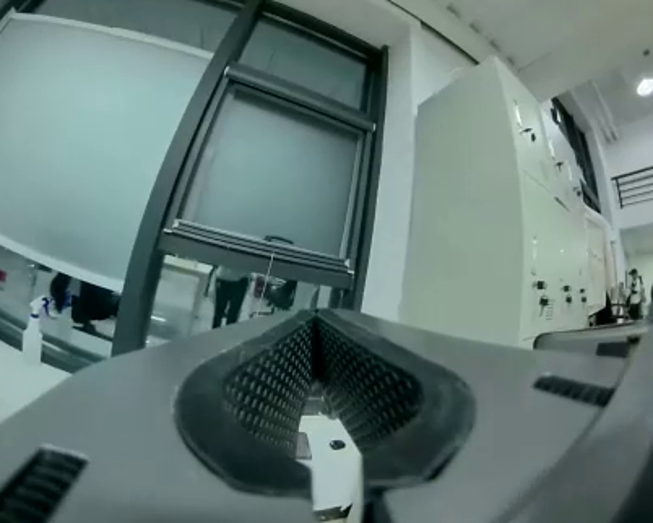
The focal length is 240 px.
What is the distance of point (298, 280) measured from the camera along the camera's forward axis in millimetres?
1066

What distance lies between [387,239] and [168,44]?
4.789ft

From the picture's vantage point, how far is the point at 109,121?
2.369 feet

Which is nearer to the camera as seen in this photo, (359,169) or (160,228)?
(160,228)

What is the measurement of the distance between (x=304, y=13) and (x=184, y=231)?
148.6 centimetres

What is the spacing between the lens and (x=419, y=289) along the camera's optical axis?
2.671ft

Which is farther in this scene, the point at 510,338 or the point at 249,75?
the point at 249,75

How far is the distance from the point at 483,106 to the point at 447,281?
575 mm

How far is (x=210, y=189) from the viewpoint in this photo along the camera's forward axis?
95.7cm

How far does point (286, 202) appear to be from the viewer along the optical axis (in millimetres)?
1102

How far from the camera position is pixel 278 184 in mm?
1082

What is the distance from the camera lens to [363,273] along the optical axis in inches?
45.06

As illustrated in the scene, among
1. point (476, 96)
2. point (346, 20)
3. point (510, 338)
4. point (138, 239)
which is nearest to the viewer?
point (510, 338)

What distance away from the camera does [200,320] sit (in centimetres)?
102.5

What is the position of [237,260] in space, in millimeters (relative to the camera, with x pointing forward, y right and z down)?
(953, -351, 5)

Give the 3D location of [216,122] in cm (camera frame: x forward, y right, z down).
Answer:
(93.3, -50.8, -61.8)

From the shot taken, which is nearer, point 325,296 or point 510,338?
point 510,338

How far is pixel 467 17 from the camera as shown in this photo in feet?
3.440

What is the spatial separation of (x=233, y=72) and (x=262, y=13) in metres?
0.666

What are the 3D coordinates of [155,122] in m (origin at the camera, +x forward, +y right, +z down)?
(0.810, -0.759, -0.571)

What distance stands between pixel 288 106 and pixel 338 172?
43.9cm

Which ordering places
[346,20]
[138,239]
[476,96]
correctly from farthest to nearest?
[346,20] > [138,239] > [476,96]

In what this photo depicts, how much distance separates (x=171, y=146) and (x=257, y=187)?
410 mm
